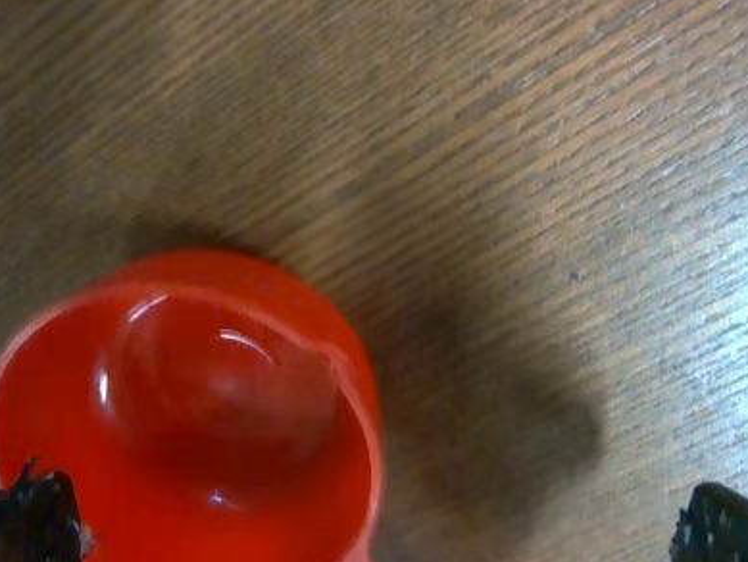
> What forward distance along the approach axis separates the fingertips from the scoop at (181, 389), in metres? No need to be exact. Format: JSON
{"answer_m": 0.03}
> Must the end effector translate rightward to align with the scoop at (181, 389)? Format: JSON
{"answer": false}
